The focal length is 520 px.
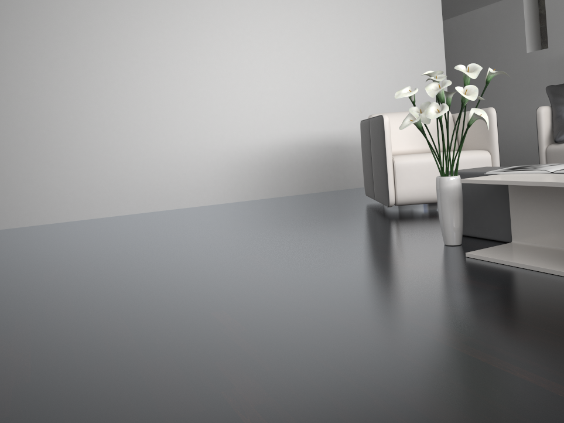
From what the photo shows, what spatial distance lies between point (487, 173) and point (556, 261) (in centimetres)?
50

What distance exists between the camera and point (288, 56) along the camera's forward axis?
16.4ft

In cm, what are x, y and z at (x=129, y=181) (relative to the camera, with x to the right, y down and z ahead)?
(-131, -26, 445)

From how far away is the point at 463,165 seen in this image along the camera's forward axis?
3.34 metres

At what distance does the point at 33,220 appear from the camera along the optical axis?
164 inches

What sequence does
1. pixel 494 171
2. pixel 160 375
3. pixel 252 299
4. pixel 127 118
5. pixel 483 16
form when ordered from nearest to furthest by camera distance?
1. pixel 160 375
2. pixel 252 299
3. pixel 494 171
4. pixel 127 118
5. pixel 483 16

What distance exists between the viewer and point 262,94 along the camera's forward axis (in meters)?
4.92

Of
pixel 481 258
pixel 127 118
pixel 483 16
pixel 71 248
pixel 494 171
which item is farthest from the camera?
pixel 483 16

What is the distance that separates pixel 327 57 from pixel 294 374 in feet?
14.7

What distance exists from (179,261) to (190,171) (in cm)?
234

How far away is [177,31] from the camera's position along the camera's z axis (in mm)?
4508

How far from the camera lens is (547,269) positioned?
5.89ft

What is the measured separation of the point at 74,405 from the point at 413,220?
2357 millimetres

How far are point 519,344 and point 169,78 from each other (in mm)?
3921

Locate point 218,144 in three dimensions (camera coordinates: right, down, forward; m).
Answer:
(-0.59, -0.62, 4.77)

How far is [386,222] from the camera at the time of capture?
10.2 ft

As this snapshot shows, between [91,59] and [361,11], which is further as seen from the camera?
[361,11]

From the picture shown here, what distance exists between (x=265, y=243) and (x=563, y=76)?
5.15m

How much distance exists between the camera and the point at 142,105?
4.44m

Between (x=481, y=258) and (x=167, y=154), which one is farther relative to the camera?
(x=167, y=154)

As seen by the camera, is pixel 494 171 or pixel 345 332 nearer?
pixel 345 332

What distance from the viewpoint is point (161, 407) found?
1.08 m

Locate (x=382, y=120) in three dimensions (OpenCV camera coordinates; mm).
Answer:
(658, -588, 3313)
